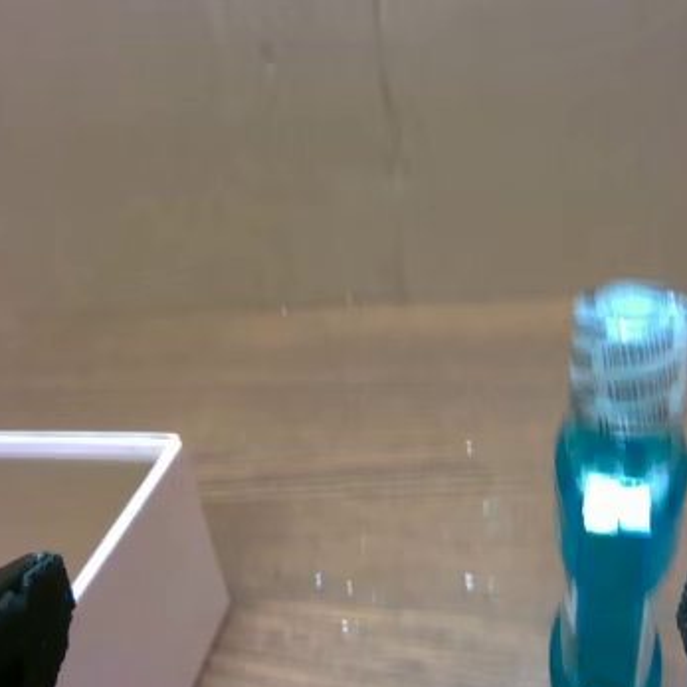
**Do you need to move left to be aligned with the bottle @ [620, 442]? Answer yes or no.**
no

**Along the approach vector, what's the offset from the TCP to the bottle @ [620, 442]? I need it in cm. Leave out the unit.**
8.1

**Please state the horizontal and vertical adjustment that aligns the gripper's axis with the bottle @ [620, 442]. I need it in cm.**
right by 7.0 and down by 2.5

